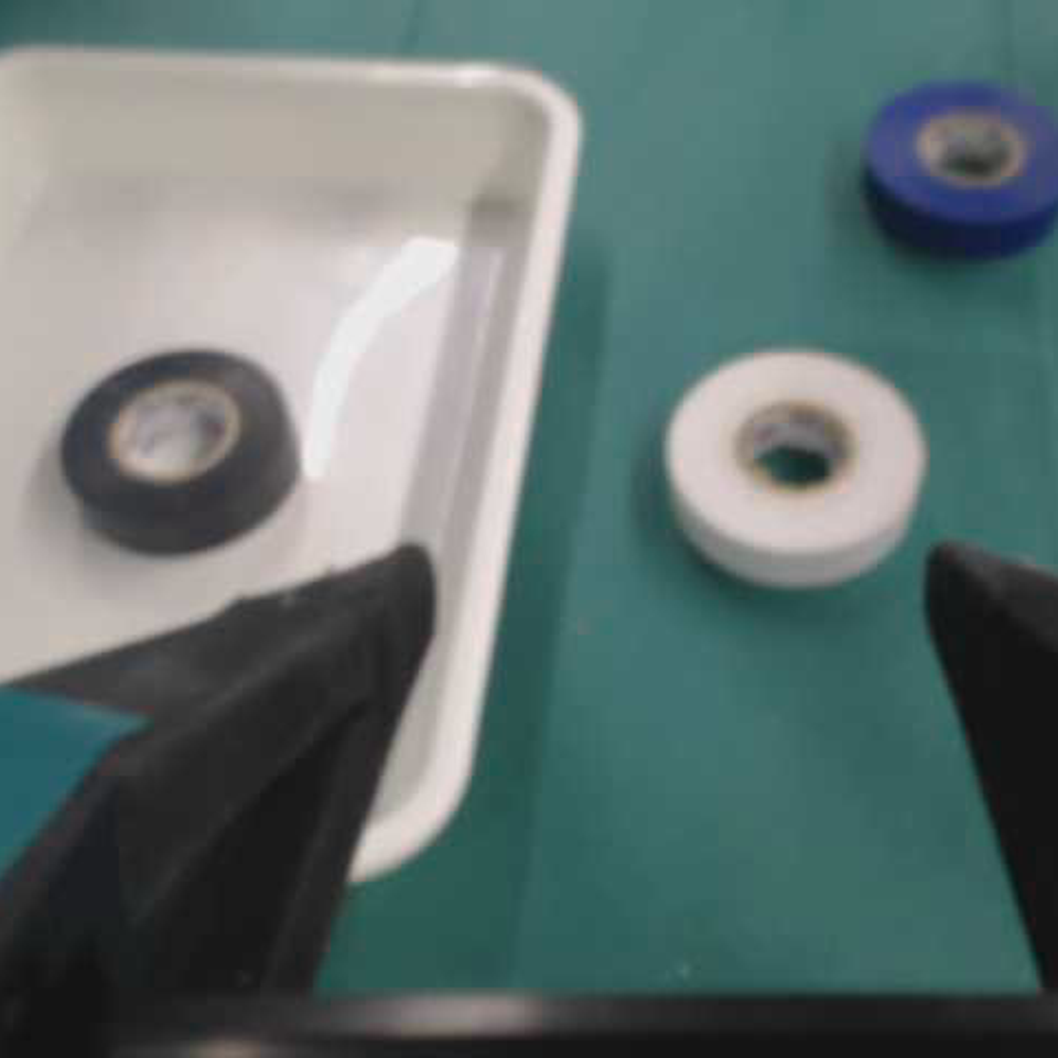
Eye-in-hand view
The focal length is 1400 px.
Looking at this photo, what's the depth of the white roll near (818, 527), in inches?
15.8 inches.

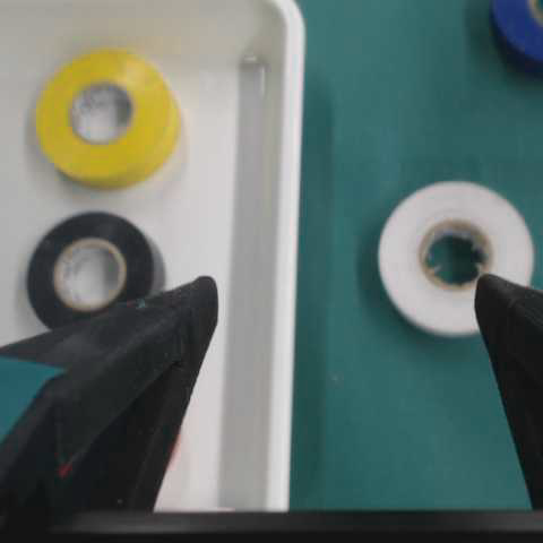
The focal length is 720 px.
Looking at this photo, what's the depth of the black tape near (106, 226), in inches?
14.6 inches.

